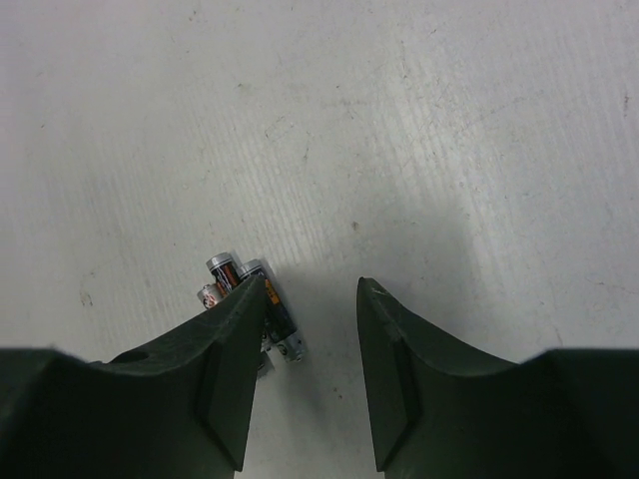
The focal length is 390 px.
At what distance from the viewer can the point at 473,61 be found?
139mm

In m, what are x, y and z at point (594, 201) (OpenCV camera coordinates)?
(0.094, -0.013, 0.132)

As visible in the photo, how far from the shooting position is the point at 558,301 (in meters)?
0.14

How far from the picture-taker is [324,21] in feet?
0.50

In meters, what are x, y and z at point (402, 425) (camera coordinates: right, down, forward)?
(0.016, 0.036, 0.075)

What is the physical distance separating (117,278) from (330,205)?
0.340 feet

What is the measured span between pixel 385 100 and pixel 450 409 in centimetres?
12.1

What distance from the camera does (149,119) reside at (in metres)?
0.17

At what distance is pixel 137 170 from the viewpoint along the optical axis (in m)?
0.17

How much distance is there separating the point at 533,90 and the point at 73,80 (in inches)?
7.64

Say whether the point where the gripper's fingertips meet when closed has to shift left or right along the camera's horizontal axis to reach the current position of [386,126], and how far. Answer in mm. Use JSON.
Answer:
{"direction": "right", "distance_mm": 29}

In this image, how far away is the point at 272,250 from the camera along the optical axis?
15.9 cm

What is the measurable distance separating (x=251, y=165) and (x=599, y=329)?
14.0cm

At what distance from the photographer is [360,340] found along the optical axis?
14.1cm

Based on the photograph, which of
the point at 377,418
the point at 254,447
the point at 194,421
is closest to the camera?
the point at 194,421

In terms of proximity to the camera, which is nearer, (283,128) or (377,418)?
(377,418)

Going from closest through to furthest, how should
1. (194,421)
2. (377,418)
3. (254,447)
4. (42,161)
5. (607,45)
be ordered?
(194,421), (377,418), (607,45), (254,447), (42,161)

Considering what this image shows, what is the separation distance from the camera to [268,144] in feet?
0.52

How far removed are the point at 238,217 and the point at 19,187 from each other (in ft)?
0.38

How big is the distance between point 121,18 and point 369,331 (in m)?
0.17

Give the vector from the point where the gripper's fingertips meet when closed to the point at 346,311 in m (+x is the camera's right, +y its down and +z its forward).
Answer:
(0.014, 0.010, 0.004)

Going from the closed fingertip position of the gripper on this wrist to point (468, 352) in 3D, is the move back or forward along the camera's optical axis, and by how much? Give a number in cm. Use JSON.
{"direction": "back", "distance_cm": 7.1}

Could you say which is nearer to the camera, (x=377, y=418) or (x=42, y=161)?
(x=377, y=418)

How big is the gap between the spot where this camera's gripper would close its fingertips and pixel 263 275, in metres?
0.02

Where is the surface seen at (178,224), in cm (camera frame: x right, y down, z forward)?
(-6.0, -0.6, 16.9)

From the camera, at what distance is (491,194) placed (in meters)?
0.14

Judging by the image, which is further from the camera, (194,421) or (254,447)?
(254,447)
